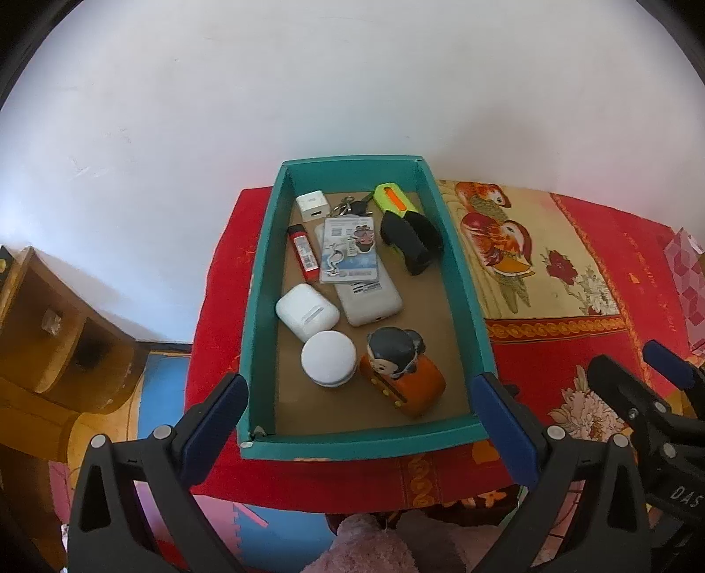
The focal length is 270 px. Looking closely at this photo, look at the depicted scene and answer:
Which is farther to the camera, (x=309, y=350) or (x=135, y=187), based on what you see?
(x=135, y=187)

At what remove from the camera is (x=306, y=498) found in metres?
0.18

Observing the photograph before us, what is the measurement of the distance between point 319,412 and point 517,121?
0.46 meters

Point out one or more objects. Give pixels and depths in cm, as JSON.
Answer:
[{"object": "teal box", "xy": [258, 282], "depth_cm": 22.6}, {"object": "white charger cube", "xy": [310, 204], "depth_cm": 31.9}, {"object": "red lighter", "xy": [304, 253], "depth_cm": 28.8}, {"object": "white earbud case", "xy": [306, 310], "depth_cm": 24.3}, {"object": "yellow-green knife", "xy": [391, 198], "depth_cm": 32.7}, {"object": "black stapler", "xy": [412, 238], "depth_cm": 25.7}]

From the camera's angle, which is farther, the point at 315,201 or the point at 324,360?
the point at 315,201

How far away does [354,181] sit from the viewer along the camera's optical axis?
350 millimetres

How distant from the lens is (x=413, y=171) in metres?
0.34

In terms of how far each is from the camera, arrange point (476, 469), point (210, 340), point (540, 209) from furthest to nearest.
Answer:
point (540, 209)
point (210, 340)
point (476, 469)

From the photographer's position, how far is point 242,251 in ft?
1.04

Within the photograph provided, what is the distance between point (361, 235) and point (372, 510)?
270mm

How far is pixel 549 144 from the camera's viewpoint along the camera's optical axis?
30.7cm

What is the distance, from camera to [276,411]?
21.8 cm

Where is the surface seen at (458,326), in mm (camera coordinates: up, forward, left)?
(-30, 245, -100)

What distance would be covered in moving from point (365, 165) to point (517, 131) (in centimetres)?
24.9

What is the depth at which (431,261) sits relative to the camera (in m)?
0.27

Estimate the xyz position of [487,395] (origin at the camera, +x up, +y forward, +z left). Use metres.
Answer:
(-0.036, 0.084, -0.048)

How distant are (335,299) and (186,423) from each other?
0.689 feet

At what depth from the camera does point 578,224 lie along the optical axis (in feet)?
1.12
